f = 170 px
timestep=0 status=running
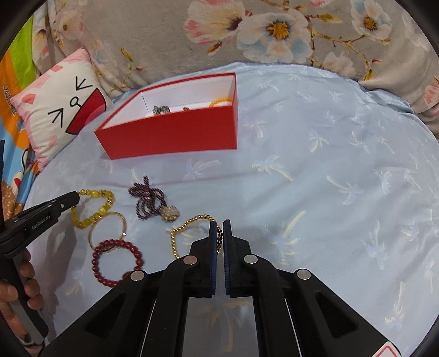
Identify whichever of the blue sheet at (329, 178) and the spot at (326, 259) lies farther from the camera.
The blue sheet at (329, 178)

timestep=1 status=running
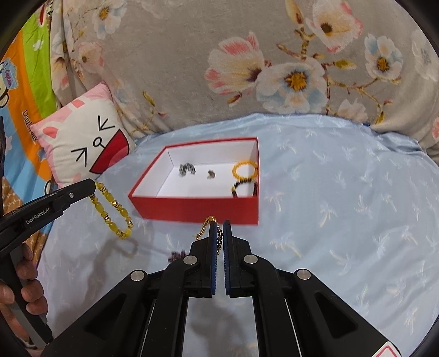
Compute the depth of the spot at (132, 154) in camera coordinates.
Approx. 545 mm

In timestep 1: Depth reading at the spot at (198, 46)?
Approx. 352 mm

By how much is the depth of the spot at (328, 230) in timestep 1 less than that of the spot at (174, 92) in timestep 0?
112 mm

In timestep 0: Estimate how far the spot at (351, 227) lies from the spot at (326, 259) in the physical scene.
Approx. 47 mm

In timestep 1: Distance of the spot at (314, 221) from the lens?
Approx. 245 mm

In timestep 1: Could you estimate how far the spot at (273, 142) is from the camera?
Approx. 418 mm

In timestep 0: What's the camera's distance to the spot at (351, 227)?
Approx. 131 mm

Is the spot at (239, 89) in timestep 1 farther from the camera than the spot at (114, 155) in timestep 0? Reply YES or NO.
YES

